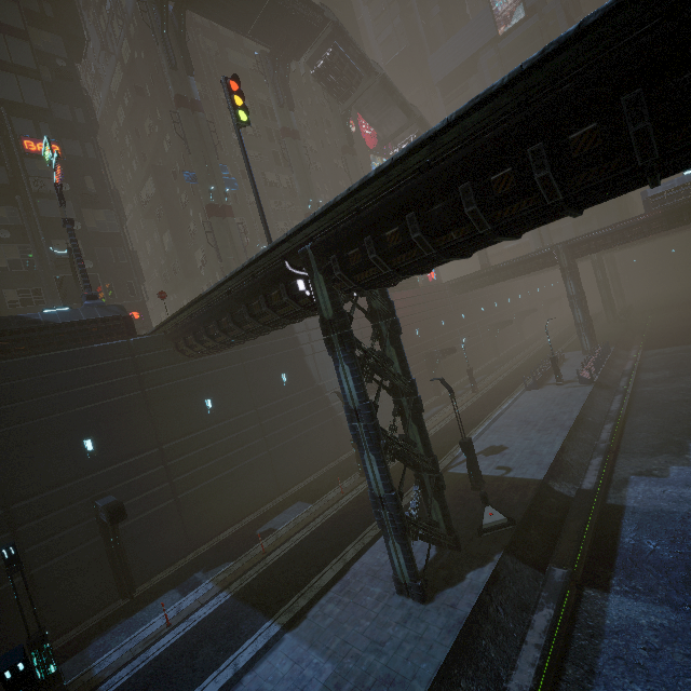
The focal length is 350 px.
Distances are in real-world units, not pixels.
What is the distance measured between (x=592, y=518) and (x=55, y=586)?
22.7 m

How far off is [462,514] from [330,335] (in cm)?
1032

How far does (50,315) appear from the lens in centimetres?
1688

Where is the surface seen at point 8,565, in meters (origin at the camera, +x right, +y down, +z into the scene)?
(-10.51, 6.84, 10.76)

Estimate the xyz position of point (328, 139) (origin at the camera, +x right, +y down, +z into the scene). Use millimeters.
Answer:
(-2351, -28891, 48531)

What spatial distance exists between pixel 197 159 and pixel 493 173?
28071mm

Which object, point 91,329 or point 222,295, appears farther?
point 91,329

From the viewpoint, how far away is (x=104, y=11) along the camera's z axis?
38.6 metres

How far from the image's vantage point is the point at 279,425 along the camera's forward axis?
2358 cm

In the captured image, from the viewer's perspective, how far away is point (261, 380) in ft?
77.2

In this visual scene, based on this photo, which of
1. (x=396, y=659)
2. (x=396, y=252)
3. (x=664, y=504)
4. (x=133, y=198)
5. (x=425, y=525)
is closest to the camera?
(x=396, y=252)

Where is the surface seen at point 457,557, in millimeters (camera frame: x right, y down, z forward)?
(4086, 7757, 12633)

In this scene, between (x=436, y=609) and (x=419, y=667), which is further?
(x=436, y=609)

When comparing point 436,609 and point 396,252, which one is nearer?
point 396,252

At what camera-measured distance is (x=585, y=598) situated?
1084cm

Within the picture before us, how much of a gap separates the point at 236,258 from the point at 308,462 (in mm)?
17469

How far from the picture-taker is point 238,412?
21938 mm

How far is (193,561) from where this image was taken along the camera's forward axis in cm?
1758

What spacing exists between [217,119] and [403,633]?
4621 cm

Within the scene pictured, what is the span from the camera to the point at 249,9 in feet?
97.4

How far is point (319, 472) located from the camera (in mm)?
24984

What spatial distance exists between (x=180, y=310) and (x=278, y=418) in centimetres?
1084

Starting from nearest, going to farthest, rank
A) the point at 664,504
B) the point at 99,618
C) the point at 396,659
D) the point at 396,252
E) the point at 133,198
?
the point at 396,252 < the point at 396,659 < the point at 664,504 < the point at 99,618 < the point at 133,198
